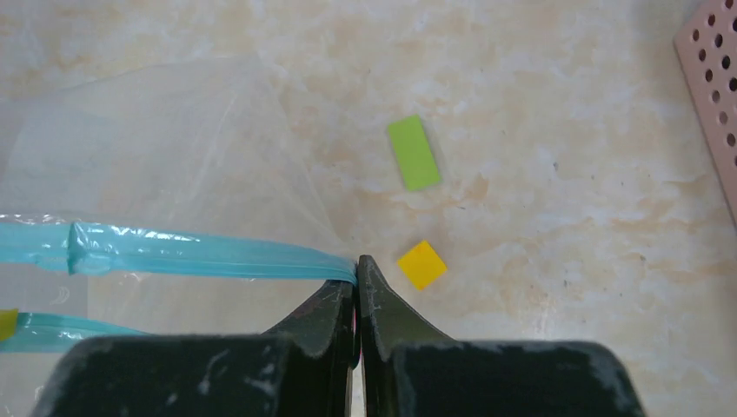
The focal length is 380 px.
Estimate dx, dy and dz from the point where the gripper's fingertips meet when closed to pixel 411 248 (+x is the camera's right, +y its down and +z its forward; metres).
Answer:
(0.035, 0.007, 0.129)

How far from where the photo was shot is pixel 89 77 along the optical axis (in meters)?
0.362

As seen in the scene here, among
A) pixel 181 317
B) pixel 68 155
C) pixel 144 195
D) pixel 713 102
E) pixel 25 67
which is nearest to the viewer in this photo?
pixel 713 102

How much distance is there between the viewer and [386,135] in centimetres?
29.7

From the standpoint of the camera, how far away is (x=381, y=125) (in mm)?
300

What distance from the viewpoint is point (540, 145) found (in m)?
0.275

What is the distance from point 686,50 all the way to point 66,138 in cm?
51.8

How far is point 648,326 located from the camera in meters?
0.242

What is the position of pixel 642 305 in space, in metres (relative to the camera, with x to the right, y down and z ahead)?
(0.180, 0.062, 0.245)

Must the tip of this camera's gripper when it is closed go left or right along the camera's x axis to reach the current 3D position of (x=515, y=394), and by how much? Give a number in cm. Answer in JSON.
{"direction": "right", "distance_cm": 1.6}

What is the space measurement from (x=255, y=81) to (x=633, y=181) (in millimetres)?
306

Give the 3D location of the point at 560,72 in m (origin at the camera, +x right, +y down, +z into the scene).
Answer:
(0.145, -0.105, 0.282)

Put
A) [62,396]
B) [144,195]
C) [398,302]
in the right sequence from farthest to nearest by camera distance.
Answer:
[144,195] > [398,302] > [62,396]

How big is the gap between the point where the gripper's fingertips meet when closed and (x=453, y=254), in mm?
140

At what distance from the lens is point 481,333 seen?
259 mm

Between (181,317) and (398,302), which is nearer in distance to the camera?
(398,302)

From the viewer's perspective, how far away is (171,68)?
0.346 m

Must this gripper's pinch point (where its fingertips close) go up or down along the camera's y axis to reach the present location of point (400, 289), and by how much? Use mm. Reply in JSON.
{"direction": "down", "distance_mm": 37}

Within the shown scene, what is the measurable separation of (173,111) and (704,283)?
0.428 meters

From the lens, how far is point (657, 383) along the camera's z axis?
23.5 cm

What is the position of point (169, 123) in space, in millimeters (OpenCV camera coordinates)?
(-180, -79, 336)

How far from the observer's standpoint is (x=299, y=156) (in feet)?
1.009

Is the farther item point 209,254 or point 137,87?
point 137,87

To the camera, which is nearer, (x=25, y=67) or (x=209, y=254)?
(x=209, y=254)

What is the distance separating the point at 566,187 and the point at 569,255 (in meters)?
0.049
